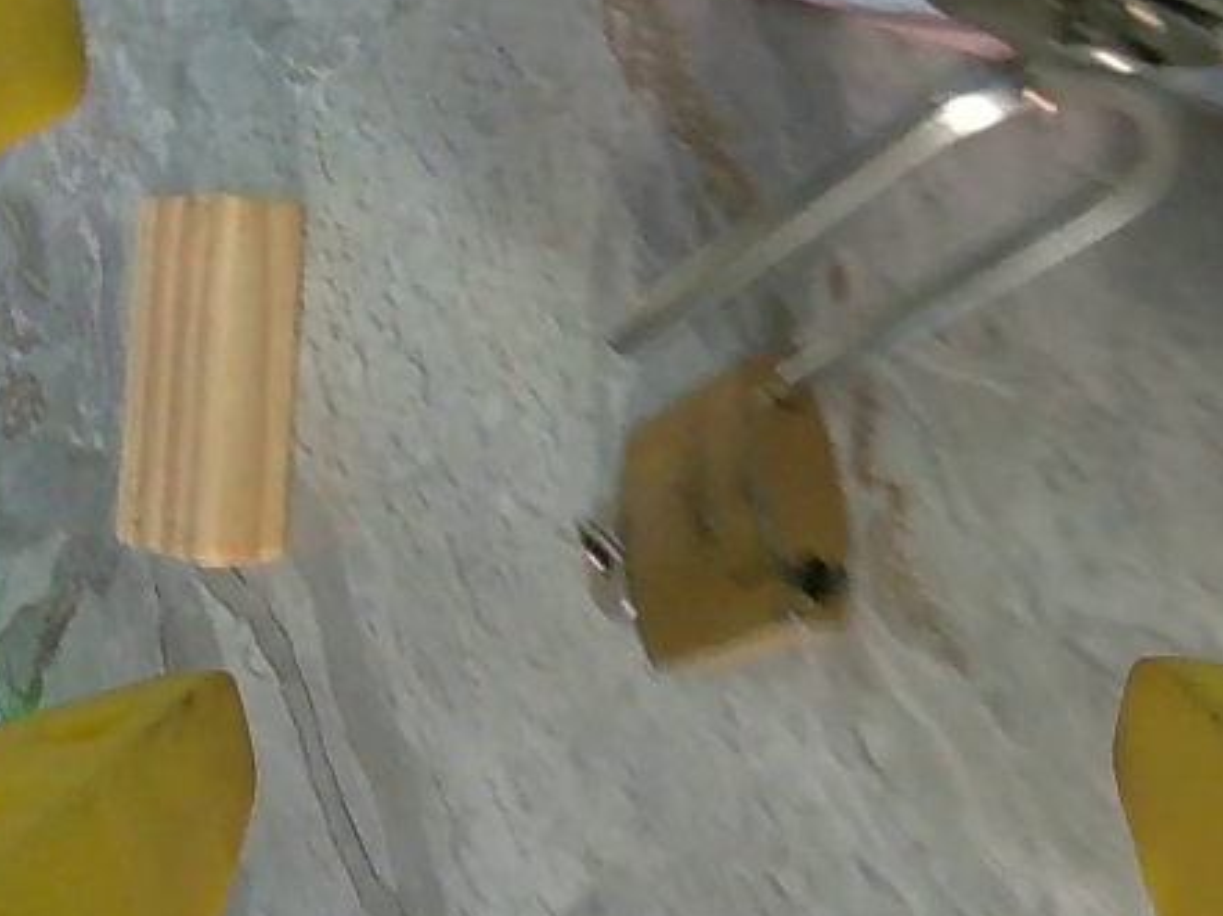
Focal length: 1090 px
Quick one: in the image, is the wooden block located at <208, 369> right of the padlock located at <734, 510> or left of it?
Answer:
left
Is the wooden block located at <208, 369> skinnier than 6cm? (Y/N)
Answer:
Y
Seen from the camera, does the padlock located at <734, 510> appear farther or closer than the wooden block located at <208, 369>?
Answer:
closer
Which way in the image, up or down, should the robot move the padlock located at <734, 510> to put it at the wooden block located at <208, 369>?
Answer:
up
